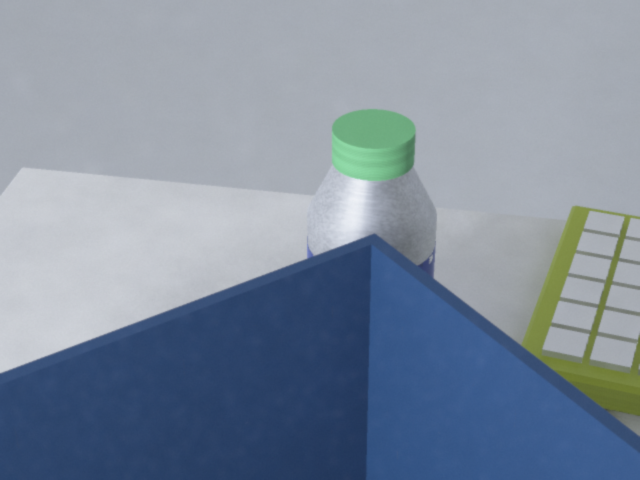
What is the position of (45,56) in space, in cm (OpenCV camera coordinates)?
(-50.9, -34.0, 240.4)

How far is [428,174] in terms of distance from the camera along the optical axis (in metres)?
2.04

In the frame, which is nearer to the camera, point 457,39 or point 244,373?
point 244,373

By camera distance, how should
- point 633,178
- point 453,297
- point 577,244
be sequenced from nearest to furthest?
point 453,297 → point 577,244 → point 633,178

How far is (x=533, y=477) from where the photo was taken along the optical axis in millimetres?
360

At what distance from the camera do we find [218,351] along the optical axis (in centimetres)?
37.9

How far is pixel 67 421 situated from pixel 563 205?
5.453 ft

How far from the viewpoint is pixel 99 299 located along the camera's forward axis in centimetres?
57.7

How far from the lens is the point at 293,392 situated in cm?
40.6

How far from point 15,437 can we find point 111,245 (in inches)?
10.55

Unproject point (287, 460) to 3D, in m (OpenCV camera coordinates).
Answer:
(-0.010, 0.071, 0.419)

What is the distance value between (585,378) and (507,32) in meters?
2.05

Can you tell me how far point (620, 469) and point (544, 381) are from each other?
30 mm

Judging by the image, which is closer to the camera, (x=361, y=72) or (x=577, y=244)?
(x=577, y=244)

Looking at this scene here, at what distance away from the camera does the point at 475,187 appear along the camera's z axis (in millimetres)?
2004

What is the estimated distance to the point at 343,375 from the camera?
0.42 meters

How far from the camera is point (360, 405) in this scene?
0.43 meters

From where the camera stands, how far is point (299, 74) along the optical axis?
233.8cm

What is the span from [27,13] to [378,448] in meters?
2.28

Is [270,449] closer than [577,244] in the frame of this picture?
Yes

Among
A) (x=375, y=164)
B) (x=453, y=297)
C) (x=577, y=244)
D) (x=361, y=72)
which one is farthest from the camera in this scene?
(x=361, y=72)

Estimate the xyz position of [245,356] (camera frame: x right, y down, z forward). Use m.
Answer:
(-0.022, 0.035, 0.386)

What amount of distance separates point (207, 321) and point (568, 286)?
0.23 meters
